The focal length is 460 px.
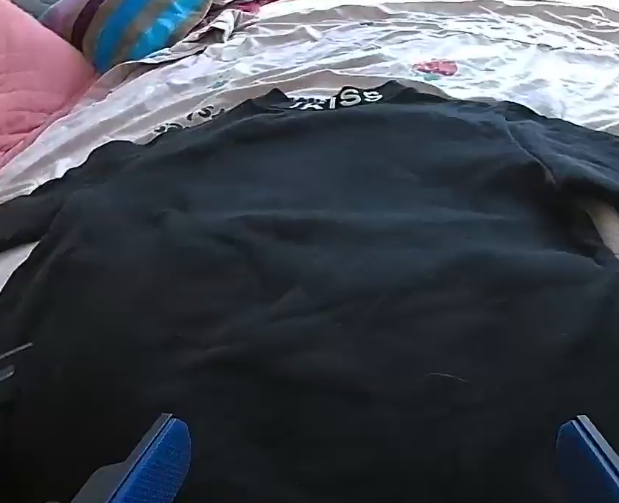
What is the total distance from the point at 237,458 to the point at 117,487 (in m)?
0.105

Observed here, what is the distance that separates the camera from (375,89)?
1.482 feet

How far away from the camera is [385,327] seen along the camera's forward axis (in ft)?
0.684

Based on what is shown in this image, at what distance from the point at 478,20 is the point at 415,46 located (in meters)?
0.171

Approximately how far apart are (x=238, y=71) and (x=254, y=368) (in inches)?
20.92

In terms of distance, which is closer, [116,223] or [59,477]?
[59,477]

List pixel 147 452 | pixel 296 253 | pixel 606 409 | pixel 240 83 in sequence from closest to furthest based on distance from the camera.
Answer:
1. pixel 147 452
2. pixel 606 409
3. pixel 296 253
4. pixel 240 83

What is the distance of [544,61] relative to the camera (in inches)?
19.41

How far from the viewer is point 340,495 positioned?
0.155 meters

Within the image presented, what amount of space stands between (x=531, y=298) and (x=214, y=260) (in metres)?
0.186

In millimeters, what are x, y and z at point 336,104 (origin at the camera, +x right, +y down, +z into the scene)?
(24, -148, 440)

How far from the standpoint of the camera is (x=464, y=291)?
21.3cm

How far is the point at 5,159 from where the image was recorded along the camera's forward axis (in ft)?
2.186

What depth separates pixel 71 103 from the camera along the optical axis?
0.789m

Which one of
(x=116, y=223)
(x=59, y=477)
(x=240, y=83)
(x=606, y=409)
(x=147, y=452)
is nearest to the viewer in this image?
(x=147, y=452)

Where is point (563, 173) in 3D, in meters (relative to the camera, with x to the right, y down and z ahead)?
(0.163, -0.055, 0.261)

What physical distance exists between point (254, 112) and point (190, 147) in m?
0.081

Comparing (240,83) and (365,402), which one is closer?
(365,402)

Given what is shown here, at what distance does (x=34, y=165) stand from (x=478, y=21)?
71.4 cm

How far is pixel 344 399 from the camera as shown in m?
0.184

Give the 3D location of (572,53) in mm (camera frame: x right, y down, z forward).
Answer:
(345, -283, 504)

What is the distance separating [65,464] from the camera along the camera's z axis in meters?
0.196
